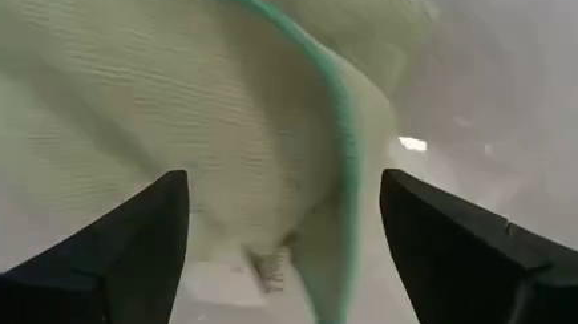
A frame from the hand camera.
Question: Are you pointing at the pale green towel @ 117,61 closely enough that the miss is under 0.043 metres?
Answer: No

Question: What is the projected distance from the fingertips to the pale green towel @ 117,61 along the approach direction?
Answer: 2.6 inches

